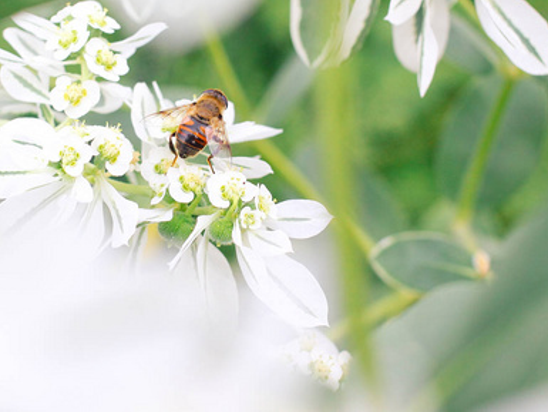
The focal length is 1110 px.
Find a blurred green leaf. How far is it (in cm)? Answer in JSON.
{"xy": [507, 143], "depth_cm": 31.5}
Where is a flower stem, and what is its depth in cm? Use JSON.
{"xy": [481, 157], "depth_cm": 28.8}
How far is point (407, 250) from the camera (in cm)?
26.1
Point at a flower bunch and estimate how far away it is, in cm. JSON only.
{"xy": [318, 358], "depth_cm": 18.3}
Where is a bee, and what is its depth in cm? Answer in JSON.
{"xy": [197, 127], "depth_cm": 21.0}
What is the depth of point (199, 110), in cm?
21.9
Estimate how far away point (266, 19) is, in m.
0.39
